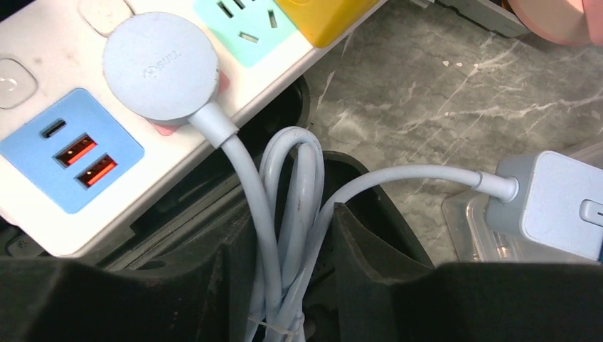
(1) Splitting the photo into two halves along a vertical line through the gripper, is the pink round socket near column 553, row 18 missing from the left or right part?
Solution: left
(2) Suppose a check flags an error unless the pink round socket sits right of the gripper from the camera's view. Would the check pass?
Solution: yes
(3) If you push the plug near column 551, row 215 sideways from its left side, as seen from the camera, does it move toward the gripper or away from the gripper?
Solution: away from the gripper
